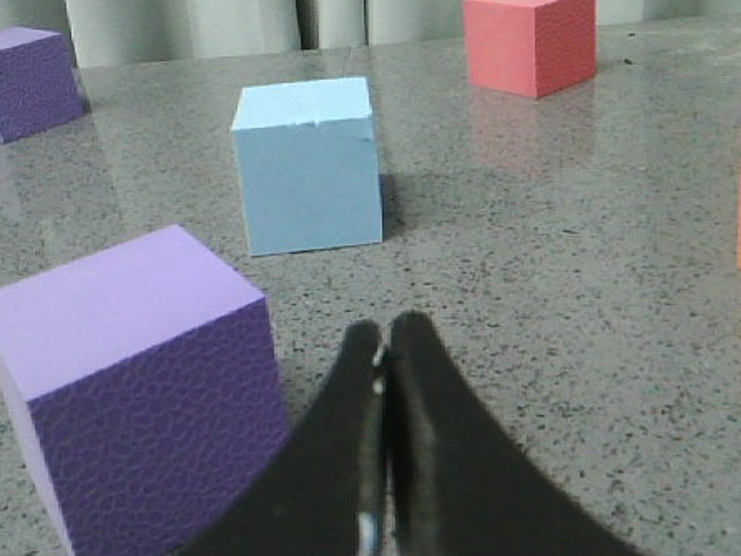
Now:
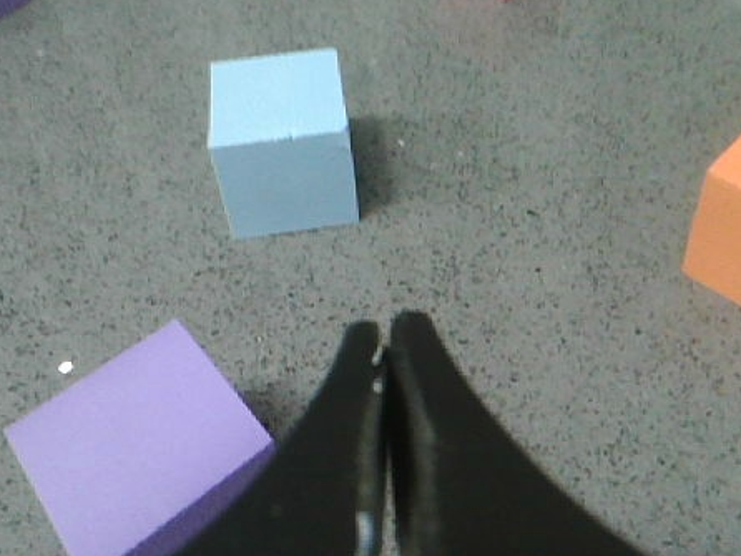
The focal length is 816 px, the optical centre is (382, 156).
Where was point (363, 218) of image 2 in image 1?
[387, 239]
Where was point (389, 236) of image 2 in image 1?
[415, 251]
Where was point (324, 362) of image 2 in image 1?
[337, 344]
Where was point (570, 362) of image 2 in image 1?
[616, 339]
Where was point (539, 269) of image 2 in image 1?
[577, 270]
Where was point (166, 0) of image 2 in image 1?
[212, 111]
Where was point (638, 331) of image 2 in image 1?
[693, 314]
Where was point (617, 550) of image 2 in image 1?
on the gripper
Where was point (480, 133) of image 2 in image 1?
[513, 180]
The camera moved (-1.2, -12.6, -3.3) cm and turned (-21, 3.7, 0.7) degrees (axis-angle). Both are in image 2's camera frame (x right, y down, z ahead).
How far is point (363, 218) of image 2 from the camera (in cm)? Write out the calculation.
Same point in image 1: (387, 239)
Lens distortion: small
Corrected for the turn = (387, 239) rotated by (21, -3.7, -0.7) degrees = (332, -66)
Parallax in y = -66 − 218 = -284 px
Pixels from centre = -66 − 156 = -222 px
Depth = (focal length × move down − pixels from centre × move ahead) ÷ parallax = (816 × (-12.6) − (-222) × (-3.3)) ÷ (-284) = (-10281.6 − 732.6) ÷ (-284) = -11014.2 ÷ (-284) = 38.8 cm
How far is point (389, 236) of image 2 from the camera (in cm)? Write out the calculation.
Same point in image 1: (415, 251)
Lens distortion: small
Corrected for the turn = (415, 251) rotated by (21, -3.7, -0.7) degrees = (361, -53)
Parallax in y = -53 − 236 = -289 px
Pixels from centre = -53 − 156 = -209 px
Depth = (focal length × move down − pixels from centre × move ahead) ÷ parallax = (816 × (-12.6) − (-209) × (-3.3)) ÷ (-289) = (-10281.6 − 689.7) ÷ (-289) = -10971.3 ÷ (-289) = 38.0 cm
